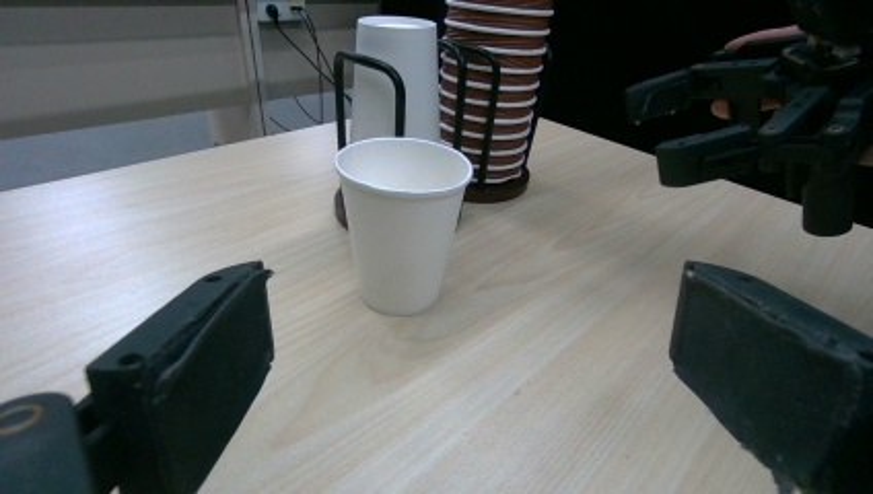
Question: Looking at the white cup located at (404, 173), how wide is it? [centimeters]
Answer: 5.9cm.

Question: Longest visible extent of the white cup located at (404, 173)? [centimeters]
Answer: 10.7cm.

